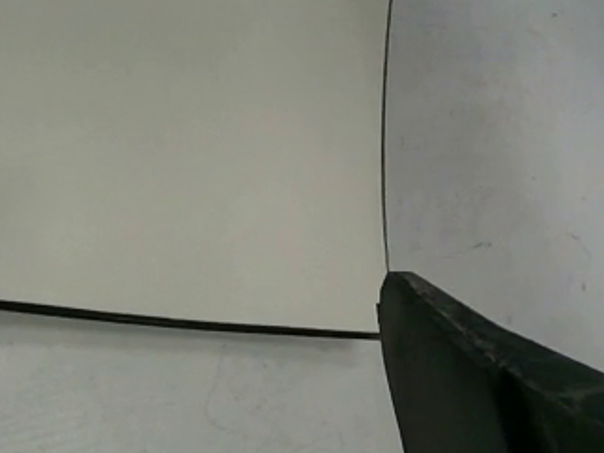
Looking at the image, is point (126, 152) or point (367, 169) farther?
point (367, 169)

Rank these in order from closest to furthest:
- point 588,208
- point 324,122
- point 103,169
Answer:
point 103,169 → point 324,122 → point 588,208

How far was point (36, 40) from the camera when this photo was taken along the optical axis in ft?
0.81

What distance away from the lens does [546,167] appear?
52.5 cm

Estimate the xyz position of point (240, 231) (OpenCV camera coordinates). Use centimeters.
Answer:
(-2.6, 0.2, 30.8)

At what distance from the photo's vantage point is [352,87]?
36.7cm

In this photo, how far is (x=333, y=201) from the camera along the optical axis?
350mm

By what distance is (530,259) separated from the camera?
495 mm

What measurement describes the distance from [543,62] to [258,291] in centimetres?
32.6

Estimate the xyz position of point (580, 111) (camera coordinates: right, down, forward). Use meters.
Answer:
(0.203, -0.085, 0.568)

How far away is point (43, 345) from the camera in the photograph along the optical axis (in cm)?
25.5

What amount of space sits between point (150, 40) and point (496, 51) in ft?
0.93

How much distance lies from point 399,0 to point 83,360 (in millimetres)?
276

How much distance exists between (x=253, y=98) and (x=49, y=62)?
0.326 feet

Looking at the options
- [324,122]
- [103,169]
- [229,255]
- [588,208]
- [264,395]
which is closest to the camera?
[103,169]

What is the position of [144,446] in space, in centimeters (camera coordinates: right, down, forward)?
(-6.1, 8.5, 28.1)

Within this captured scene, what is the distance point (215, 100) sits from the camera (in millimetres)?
307

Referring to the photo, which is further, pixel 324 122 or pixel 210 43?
pixel 324 122

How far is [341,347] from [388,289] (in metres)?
0.22

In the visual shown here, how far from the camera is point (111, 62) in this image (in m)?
0.27

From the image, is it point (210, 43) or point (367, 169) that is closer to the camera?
point (210, 43)

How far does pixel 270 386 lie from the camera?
0.33m

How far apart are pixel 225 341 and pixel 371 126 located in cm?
13.4
